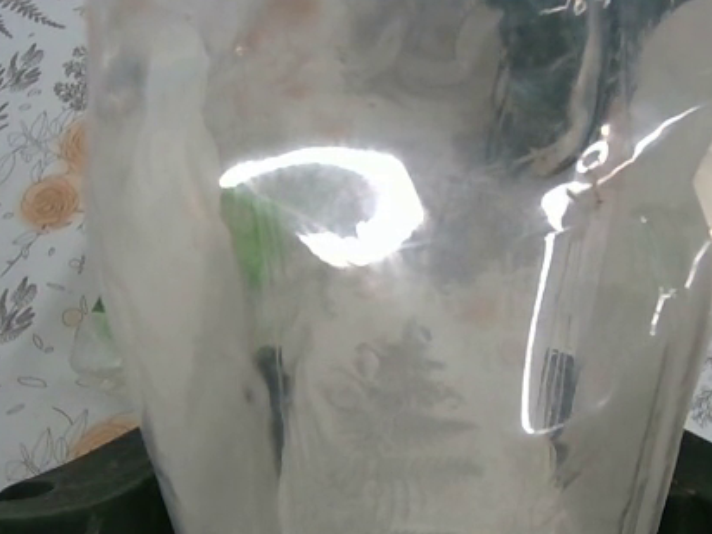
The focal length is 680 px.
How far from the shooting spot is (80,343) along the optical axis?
0.337m

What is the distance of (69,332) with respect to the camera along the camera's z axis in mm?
338

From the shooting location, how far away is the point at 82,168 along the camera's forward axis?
1.226ft

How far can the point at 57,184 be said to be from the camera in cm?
36.7

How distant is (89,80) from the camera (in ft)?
1.285

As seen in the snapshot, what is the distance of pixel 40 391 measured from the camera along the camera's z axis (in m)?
0.326

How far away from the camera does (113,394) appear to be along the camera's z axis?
0.329 m

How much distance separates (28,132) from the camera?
37.7 centimetres
